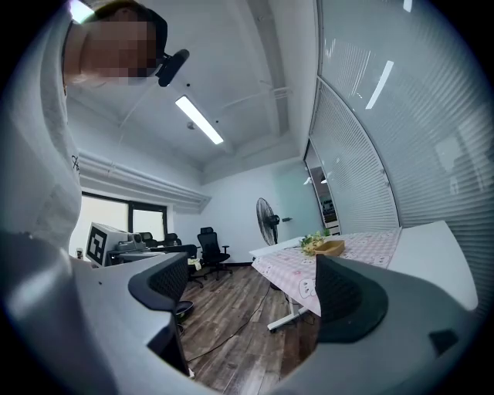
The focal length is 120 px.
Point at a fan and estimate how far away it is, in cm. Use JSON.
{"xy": [268, 221], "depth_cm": 181.4}
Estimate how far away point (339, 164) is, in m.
1.220
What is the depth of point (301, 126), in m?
2.047
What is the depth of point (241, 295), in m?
1.460
